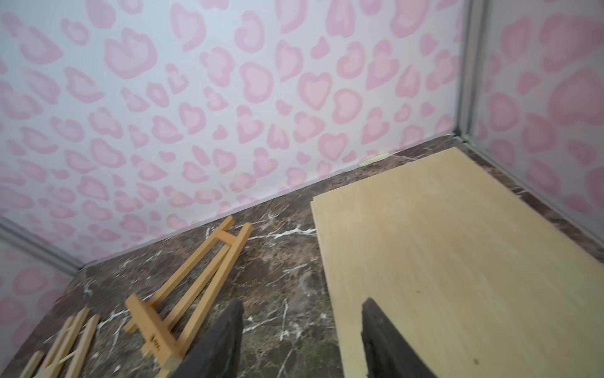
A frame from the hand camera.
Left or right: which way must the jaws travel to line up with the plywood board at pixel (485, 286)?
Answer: right
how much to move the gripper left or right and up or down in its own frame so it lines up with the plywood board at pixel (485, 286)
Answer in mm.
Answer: 224 millimetres to the right, 124 millimetres down
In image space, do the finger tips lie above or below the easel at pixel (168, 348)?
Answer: above
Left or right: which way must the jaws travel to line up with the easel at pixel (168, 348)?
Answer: left
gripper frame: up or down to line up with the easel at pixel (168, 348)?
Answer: down
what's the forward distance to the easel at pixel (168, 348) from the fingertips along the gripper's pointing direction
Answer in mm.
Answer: 117 millimetres
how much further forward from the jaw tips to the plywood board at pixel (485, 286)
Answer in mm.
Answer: 119 millimetres
